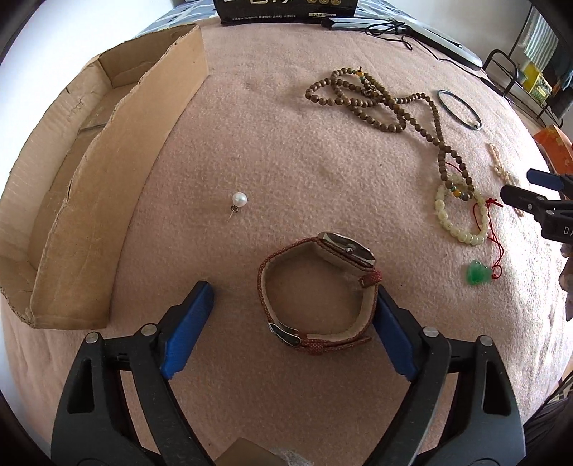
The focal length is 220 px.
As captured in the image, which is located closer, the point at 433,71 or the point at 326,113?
the point at 326,113

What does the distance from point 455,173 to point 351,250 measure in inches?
5.18

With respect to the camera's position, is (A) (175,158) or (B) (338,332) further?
(A) (175,158)

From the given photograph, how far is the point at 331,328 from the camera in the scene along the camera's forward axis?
10.3cm

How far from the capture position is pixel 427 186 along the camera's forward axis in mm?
135

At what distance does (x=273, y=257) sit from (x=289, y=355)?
2.04 inches

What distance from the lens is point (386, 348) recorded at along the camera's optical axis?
0.081 meters

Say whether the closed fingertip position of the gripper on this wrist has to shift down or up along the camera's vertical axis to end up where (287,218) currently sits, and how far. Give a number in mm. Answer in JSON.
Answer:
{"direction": "up", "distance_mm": 39}

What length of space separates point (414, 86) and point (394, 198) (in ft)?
0.569

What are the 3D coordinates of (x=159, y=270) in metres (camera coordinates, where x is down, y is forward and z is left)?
(0.026, 0.113, 0.075)

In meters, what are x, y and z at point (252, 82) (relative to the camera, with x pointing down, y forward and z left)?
(-0.134, 0.174, 0.033)

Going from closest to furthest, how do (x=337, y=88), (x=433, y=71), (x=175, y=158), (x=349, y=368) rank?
(x=349, y=368)
(x=175, y=158)
(x=337, y=88)
(x=433, y=71)

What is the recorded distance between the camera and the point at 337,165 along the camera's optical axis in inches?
5.41

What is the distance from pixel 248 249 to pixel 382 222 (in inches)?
3.13

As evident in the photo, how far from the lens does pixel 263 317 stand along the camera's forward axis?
0.106 m

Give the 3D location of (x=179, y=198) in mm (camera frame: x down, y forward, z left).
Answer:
(-17, 129, 69)

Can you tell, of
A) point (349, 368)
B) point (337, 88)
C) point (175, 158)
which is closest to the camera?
point (349, 368)

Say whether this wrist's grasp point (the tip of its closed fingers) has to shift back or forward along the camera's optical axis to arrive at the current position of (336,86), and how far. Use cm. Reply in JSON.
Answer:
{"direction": "forward", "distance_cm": 3.9}

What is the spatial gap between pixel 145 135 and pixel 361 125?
15.7 cm

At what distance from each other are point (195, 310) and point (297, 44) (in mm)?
301

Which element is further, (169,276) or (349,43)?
(349,43)

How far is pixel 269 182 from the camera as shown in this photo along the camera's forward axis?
13.2 centimetres

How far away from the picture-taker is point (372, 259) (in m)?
0.098

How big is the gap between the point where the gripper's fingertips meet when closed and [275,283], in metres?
0.021

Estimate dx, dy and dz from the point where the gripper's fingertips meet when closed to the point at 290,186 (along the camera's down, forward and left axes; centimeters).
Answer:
(-5.8, 0.1, -0.2)

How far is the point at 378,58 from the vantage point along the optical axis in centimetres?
20.8

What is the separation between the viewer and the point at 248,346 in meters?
0.100
